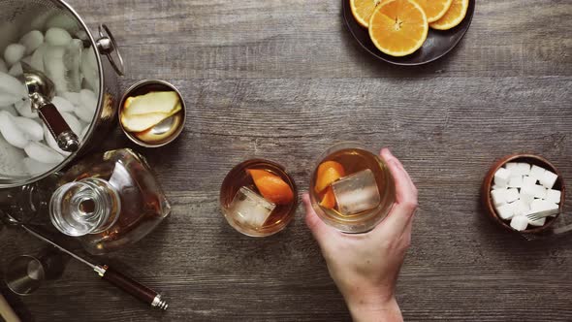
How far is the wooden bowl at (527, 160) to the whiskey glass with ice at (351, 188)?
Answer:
219 mm
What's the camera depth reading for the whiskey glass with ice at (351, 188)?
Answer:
805 mm
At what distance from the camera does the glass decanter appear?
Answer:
792 mm
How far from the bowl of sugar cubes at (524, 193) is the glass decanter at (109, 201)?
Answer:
455 mm
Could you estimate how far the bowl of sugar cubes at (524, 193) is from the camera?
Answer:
867 mm
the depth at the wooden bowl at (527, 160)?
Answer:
874 mm
